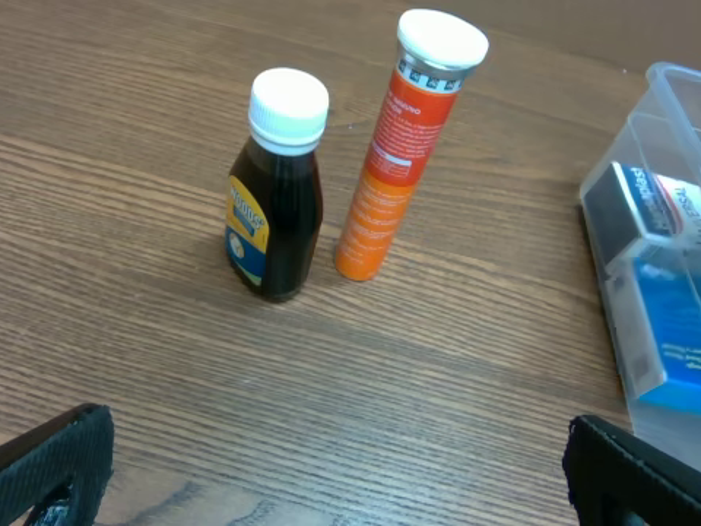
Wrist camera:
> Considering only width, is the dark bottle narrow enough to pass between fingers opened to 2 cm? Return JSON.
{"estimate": false}
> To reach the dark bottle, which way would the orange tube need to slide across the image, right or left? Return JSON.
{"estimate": "left"}
